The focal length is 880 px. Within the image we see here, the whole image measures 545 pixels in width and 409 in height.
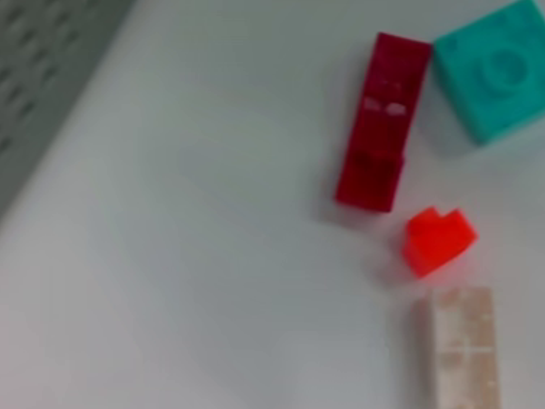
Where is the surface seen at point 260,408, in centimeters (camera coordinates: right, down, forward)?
(-0.3, 5.2, 23.0)

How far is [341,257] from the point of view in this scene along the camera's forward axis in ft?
0.79

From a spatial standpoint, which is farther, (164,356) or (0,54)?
(164,356)

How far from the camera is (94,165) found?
0.24 metres

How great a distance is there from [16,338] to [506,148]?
0.14m

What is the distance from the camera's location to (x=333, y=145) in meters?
0.25

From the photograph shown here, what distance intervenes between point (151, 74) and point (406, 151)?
76 mm

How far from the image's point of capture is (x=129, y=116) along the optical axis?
0.813 ft

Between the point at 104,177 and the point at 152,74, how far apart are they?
0.108ft

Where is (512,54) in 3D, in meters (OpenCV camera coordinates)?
(0.067, -0.042, 0.245)

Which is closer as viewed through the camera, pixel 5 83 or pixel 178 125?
pixel 5 83

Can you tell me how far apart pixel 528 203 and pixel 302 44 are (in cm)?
7.8

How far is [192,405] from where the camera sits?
229mm

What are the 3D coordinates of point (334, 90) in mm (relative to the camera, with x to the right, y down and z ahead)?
(18, -33, 251)

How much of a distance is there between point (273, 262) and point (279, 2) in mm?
78

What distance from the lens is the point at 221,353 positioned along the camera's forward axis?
233 mm

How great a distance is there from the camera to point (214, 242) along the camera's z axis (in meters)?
0.24

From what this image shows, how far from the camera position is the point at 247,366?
0.762 ft

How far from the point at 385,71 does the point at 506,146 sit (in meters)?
0.04

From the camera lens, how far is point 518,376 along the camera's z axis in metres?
0.23
